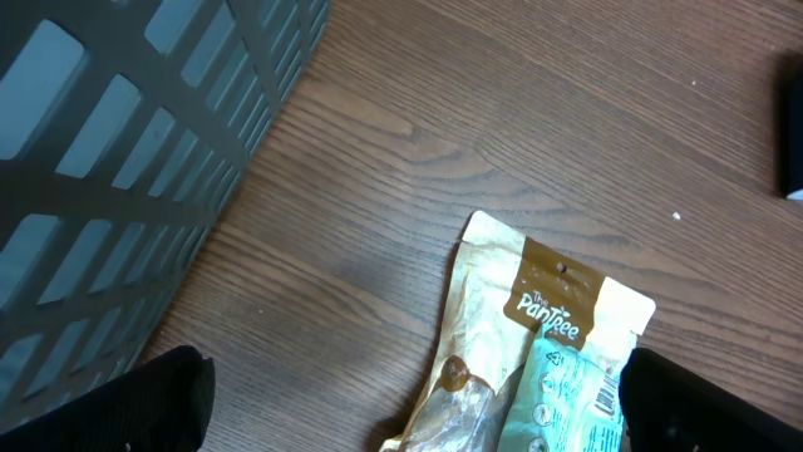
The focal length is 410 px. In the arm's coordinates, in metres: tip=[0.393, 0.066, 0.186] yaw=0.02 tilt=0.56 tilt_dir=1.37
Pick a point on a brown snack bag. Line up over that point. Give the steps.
Brown snack bag: pixel (520, 288)
Going straight down, the gripper lands at: (365, 299)
Error right in the image ≈ 0.105 m
Error up in the image ≈ 0.009 m
Image right, in the arm's axes = (cos(yaw), sin(yaw)) = (cos(0.02), sin(0.02)) = (1.000, 0.020)
Image up, in the arm's axes = (-sin(yaw), cos(yaw)) = (-0.020, 1.000)
Move = error right × image right + error up × image up = 0.105 × (1.000, 0.020) + 0.009 × (-0.020, 1.000) = (0.105, 0.011) m
Goal = tip + move = (0.393, 0.066) + (0.105, 0.011) = (0.498, 0.077) m
Length of the move = √(0.105² + 0.011²) = 0.106 m
Lined up already (within 0.02 m)? 0.106 ≥ 0.02, so no
